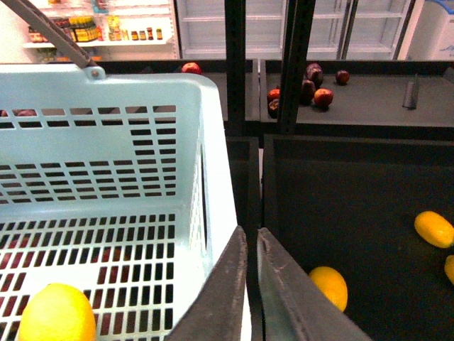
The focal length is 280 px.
### Looking at the image, is the basket at (212, 143) situated on the gripper's left or right?
Left

### find the forward offset of the basket at (212, 143) from the fingertips along the gripper's pointing direction
A rough figure will do.
Approx. 5 inches

